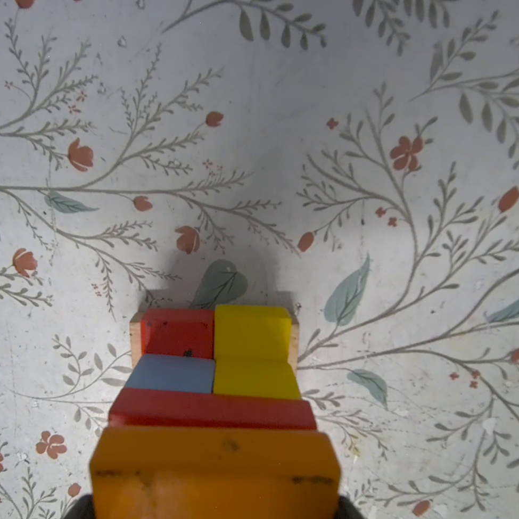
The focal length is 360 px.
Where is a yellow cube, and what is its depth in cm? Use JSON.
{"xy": [250, 329], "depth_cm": 14.1}
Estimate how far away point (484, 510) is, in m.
0.19
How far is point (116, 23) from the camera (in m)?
0.14
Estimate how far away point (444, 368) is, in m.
0.17
